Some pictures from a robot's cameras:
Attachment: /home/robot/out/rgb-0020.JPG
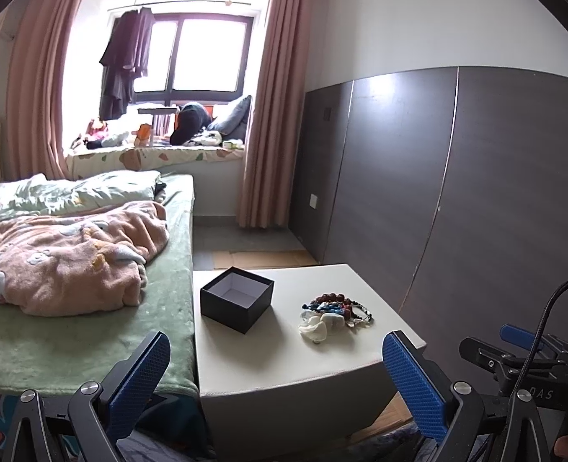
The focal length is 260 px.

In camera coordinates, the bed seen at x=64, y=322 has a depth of 0.340 metres.
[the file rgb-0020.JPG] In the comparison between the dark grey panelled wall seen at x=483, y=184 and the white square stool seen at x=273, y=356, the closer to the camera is the white square stool.
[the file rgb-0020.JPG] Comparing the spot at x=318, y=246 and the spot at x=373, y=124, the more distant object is the spot at x=318, y=246.
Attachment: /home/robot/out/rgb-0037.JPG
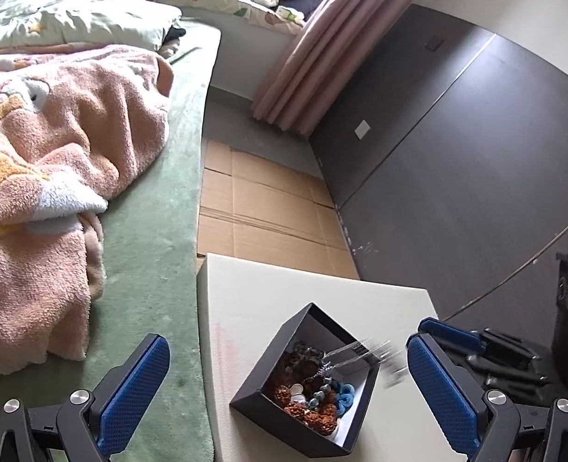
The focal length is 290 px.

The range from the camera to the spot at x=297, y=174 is 1.499 metres.
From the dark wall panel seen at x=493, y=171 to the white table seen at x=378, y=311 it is 0.710 metres.
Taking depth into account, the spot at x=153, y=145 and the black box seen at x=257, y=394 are 0.336 metres apart.
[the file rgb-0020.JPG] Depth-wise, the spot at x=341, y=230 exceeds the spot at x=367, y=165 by 0.233 metres.
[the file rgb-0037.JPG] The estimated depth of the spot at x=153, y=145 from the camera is 0.356 metres.
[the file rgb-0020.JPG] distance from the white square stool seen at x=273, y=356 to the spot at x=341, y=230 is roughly 1.138 metres
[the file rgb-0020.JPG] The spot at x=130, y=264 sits 0.499 metres from the camera.
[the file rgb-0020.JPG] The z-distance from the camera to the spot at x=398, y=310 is 0.976 metres.
